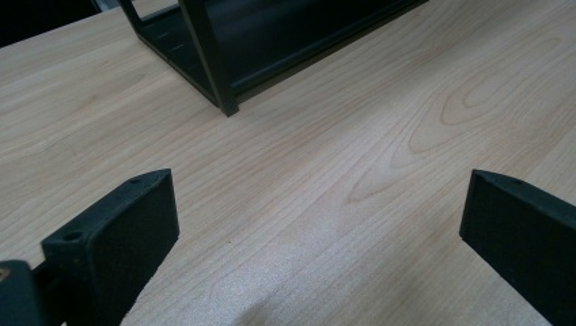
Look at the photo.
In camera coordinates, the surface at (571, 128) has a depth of 18 cm.
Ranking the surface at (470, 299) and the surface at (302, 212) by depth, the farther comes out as the surface at (302, 212).
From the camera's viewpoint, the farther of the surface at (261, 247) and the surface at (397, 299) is the surface at (261, 247).
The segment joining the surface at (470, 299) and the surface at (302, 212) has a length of 8 cm.
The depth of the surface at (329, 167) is 18 cm.
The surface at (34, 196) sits 20 cm from the camera.
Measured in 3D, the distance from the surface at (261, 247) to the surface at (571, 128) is 20 cm.
